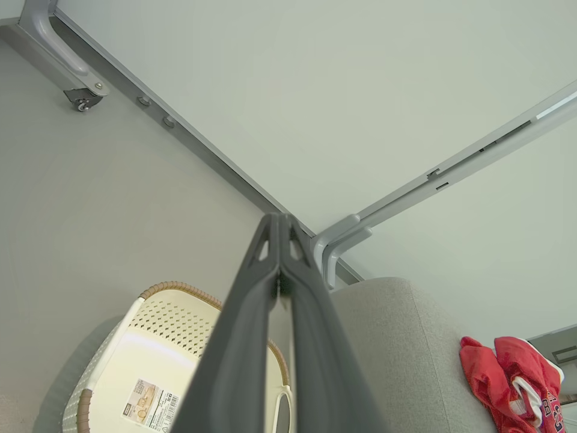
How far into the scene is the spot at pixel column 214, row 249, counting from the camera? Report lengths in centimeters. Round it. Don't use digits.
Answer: seventy-two centimetres
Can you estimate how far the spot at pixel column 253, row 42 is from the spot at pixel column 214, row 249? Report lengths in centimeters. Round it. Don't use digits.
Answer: forty-nine centimetres
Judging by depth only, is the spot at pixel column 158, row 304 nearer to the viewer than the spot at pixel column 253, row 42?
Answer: yes
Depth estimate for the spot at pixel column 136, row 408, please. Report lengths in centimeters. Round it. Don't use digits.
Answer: forty-four centimetres
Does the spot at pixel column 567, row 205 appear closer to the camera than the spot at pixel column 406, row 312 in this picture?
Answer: no
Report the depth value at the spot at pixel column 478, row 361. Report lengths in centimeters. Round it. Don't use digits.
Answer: fifty-five centimetres
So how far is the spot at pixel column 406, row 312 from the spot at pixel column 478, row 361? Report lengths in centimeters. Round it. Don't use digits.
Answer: fourteen centimetres
